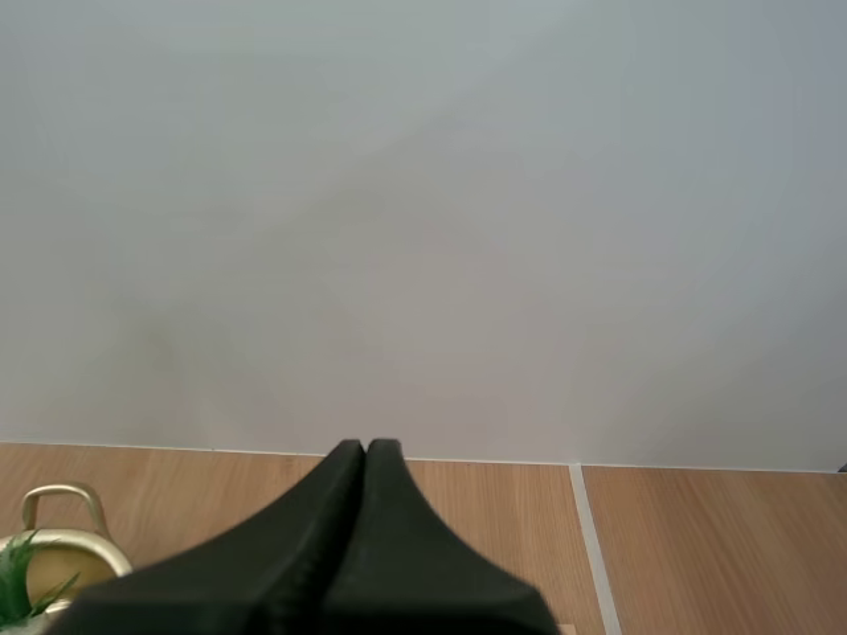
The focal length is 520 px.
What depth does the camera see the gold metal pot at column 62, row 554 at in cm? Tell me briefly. Roughly 34.7 centimetres from the viewpoint.
